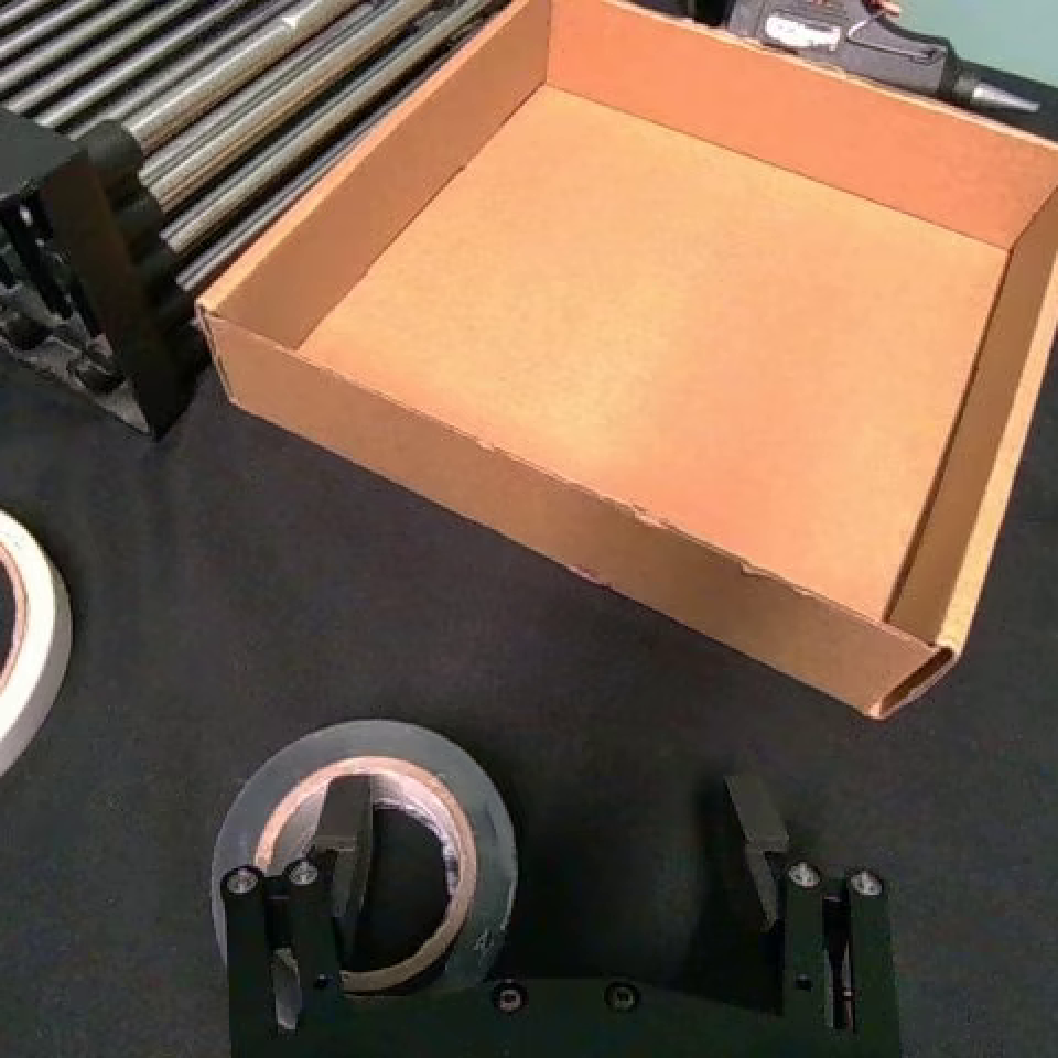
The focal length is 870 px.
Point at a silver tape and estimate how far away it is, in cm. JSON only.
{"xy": [481, 821], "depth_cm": 17.6}
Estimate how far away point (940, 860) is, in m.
0.195
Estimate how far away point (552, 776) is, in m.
0.202
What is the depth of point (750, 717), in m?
0.211
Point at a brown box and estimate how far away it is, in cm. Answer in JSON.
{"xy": [644, 355], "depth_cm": 27.0}
